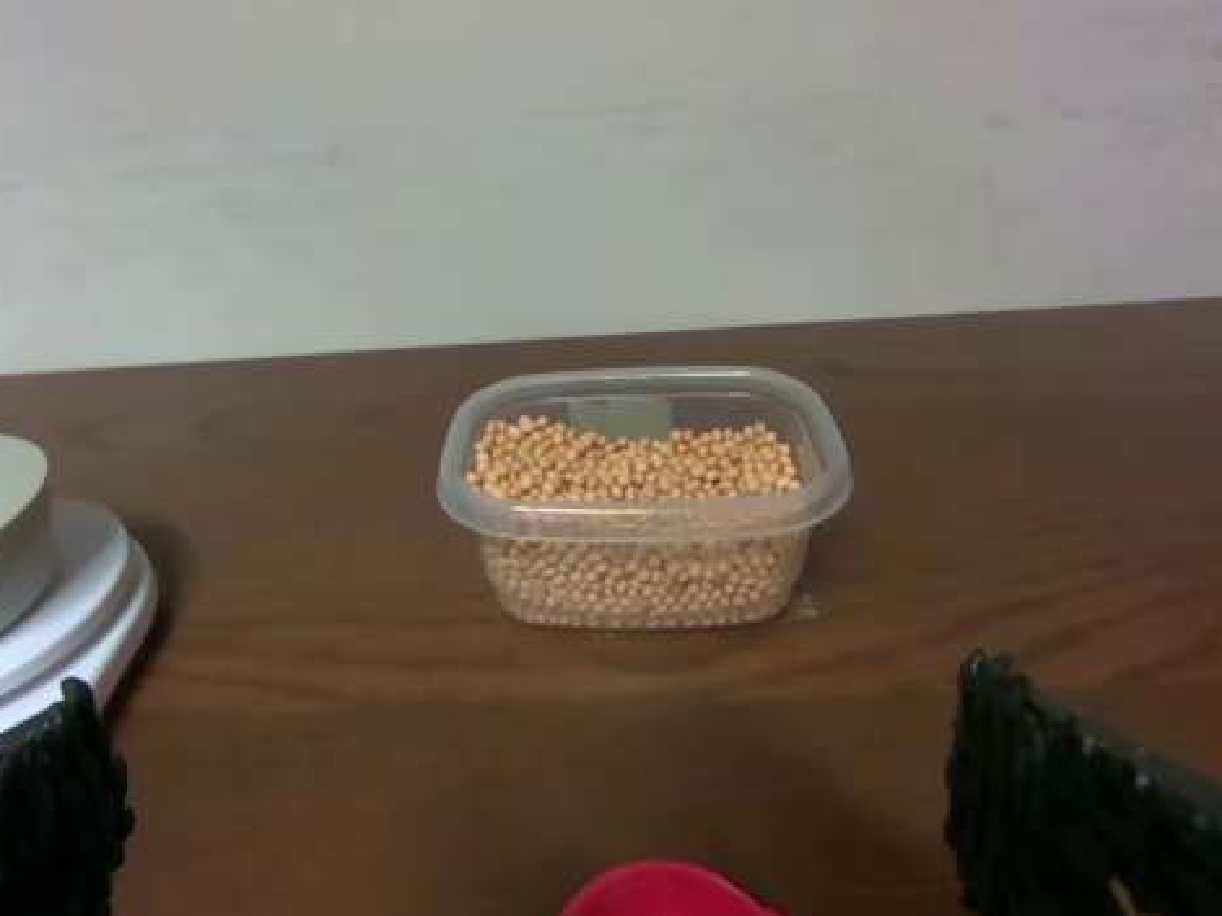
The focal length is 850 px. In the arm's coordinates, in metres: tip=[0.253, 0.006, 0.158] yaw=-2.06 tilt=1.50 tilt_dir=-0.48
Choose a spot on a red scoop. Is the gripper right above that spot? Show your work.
Red scoop: at (657, 896)
Spot straight below the gripper: below the image
Error right in the image ≈ 0.025 m
Error up in the image ≈ 0.070 m
Image right, in the arm's axes = (cos(yaw), sin(yaw)) = (cos(-2.06), sin(-2.06)) = (-0.470, -0.883)
Image up, in the arm's axes = (-sin(yaw), cos(yaw)) = (0.883, -0.470)
Move = error right · image right + error up · image up = 0.025 · (-0.470, -0.883) + 0.070 · (0.883, -0.470) = (0.050, -0.055) m
New position = tip + move = (0.253, 0.006) + (0.050, -0.055) = (0.303, -0.049) m
Length of the move = √(0.050² + (-0.055)²) = 0.074 m
Lined up (within 0.02 m)? 0.074 ≥ 0.02, so no
